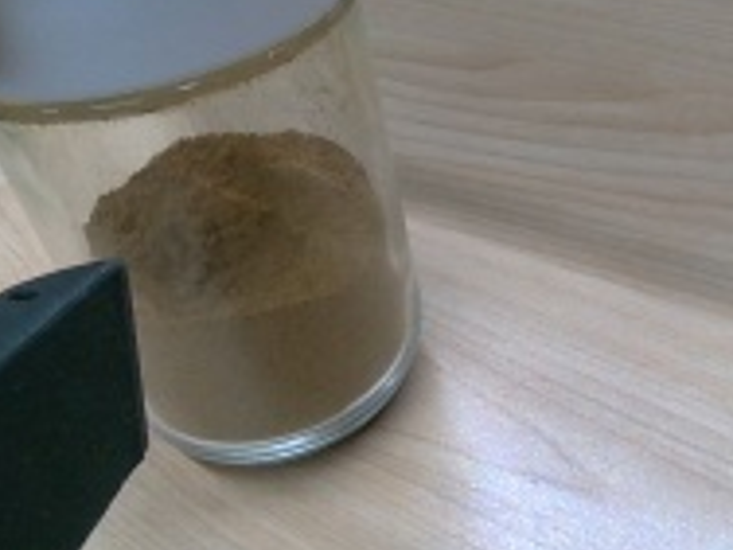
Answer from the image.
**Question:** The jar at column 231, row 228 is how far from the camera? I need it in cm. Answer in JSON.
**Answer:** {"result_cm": 11.8}

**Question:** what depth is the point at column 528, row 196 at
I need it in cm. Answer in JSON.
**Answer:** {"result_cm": 20.6}

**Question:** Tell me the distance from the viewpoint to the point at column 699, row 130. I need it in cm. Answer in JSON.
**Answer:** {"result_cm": 21.6}

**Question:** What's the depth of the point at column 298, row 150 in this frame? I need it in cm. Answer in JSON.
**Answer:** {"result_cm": 11.7}

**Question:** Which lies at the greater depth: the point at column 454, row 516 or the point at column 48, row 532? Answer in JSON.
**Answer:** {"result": "point at column 454, row 516"}

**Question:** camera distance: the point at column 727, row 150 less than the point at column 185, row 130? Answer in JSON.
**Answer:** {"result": false}

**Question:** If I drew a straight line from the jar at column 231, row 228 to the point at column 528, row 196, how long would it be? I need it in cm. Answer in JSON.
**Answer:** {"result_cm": 10.6}

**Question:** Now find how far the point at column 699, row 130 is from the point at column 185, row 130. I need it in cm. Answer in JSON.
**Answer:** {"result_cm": 15.6}

